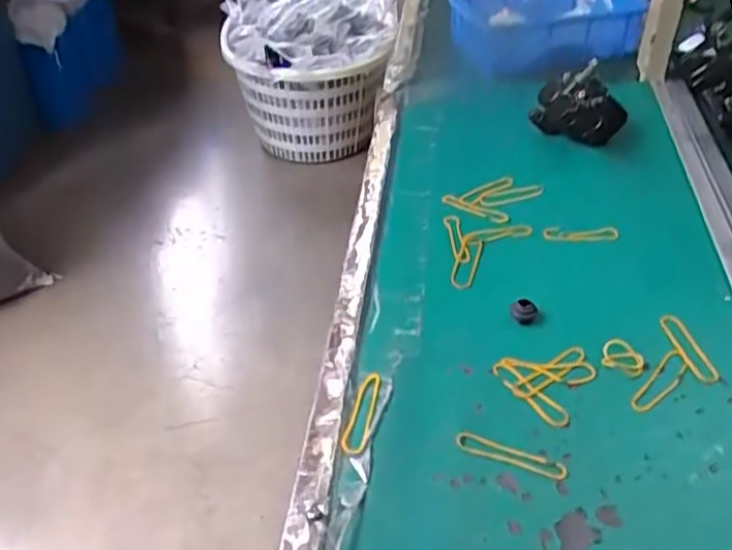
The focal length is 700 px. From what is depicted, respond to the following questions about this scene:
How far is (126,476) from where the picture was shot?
4.142ft

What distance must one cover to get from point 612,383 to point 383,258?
19.2 cm

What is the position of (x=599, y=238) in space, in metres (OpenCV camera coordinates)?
(0.190, -0.030, 0.572)

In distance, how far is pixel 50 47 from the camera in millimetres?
2184

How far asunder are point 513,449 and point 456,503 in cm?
5.0

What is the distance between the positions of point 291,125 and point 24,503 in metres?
1.314

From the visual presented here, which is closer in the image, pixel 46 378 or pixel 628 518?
pixel 628 518

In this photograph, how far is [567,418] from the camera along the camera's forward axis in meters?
0.426

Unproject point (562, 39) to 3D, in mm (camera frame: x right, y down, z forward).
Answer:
(228, -272, 814)

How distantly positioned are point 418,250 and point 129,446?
954 mm

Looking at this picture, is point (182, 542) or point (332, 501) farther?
point (182, 542)

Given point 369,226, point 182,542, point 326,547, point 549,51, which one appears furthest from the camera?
point 182,542

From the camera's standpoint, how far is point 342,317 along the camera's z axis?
48.9cm

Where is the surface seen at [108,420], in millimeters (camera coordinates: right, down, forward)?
(-499, 281, 1361)

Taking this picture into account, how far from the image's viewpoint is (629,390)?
444 millimetres

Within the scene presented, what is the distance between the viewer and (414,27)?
0.952m

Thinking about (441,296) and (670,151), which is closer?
(441,296)

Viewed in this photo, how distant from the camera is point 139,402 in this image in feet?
4.523

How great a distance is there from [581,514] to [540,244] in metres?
0.244

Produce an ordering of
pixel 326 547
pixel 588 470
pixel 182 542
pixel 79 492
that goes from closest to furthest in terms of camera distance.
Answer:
pixel 326 547 → pixel 588 470 → pixel 182 542 → pixel 79 492

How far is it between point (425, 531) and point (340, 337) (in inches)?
5.92

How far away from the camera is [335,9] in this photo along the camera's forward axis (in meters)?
2.193

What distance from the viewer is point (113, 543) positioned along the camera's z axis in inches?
46.36
